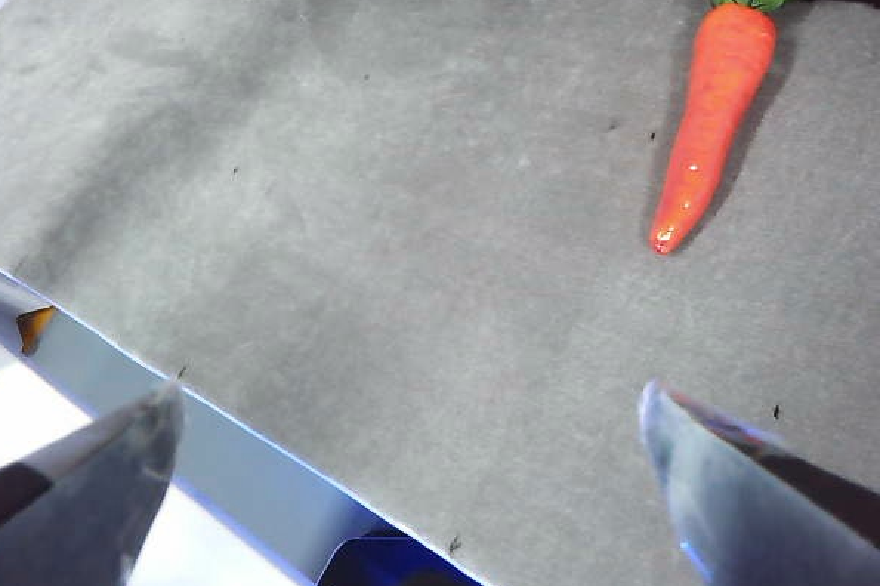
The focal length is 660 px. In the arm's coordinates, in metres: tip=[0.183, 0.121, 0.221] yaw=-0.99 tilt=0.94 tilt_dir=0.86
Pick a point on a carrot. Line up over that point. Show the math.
Carrot: pixel (734, 46)
Spot straight below the gripper: (574, 549)
Offset right in the image ≈ 0.113 m
Offset up in the image ≈ 0.232 m
Image right, in the arm's axes = (cos(yaw), sin(yaw)) = (cos(-0.99), sin(-0.99)) = (0.549, -0.836)
Image up, in the arm's axes = (-sin(yaw), cos(yaw)) = (0.836, 0.549)
Move = offset right × image right + offset up × image up = 0.113 × (0.549, -0.836) + 0.232 × (0.836, 0.549) = (0.256, 0.033) m
New position = tip + move = (0.183, 0.121) + (0.256, 0.033) = (0.439, 0.154) m
Distance to move = √(0.256² + 0.033²) = 0.258 m
Lined up to begin with (within 0.02 m)? 0.258 ≥ 0.02, so no
